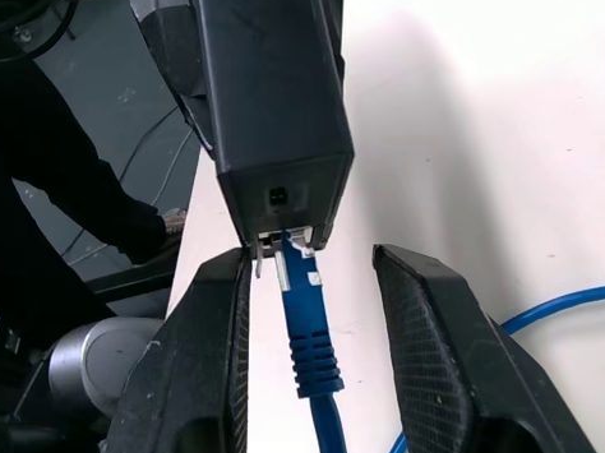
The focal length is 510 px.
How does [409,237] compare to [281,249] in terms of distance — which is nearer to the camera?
[281,249]

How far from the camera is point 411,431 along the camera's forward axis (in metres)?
0.08

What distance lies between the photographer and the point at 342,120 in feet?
0.26

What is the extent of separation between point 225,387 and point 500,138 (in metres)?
0.22

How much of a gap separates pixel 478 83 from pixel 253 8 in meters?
0.22

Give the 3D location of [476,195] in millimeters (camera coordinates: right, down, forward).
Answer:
(79, -14, 238)

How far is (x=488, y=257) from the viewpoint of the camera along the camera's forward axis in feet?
0.73

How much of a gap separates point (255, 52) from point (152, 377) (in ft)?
0.16

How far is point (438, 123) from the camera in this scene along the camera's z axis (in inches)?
10.48

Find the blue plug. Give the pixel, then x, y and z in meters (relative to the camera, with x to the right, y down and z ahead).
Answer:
(295,260), at (-0.001, 0.007, 0.107)

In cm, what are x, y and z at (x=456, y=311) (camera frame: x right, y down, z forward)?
(2.1, 1.2, 7.2)

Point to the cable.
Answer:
(308, 343)

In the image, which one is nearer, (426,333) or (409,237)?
(426,333)

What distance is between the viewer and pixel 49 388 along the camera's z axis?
394mm

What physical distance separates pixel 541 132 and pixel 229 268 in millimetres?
209

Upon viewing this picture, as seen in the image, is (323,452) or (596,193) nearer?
(323,452)

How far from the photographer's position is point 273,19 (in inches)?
3.17

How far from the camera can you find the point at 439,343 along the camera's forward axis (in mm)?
68

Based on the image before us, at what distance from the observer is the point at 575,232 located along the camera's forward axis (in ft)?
0.70
